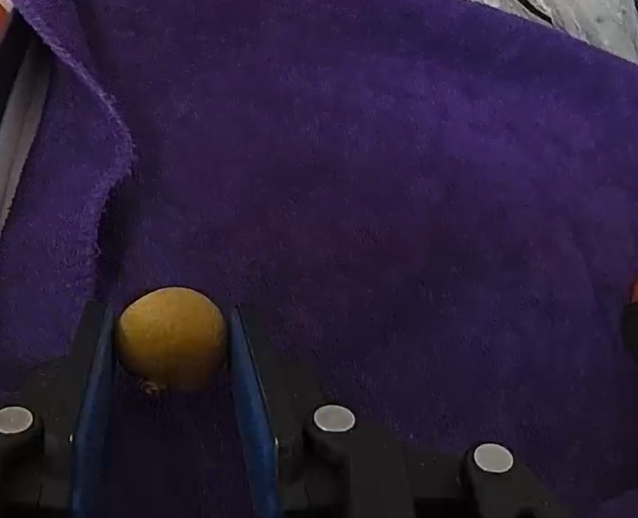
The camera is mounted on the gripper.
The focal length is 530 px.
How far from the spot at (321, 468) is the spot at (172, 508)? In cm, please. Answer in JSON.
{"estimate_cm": 5.8}
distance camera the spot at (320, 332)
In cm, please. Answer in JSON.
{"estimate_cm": 15.3}
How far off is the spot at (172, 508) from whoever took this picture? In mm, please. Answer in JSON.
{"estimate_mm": 117}
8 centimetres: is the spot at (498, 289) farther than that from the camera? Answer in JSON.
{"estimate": true}
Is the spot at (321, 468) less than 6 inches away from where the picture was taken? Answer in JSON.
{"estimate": true}
